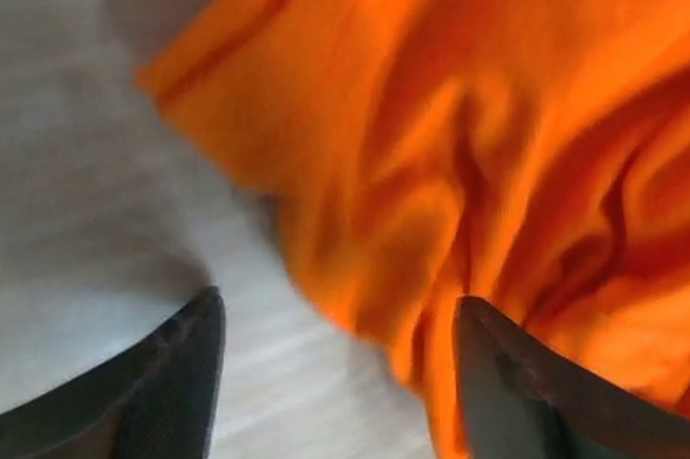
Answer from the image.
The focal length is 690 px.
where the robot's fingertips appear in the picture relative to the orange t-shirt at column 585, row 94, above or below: Below.
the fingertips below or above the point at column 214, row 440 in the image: Above.
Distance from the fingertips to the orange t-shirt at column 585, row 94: 65 mm.
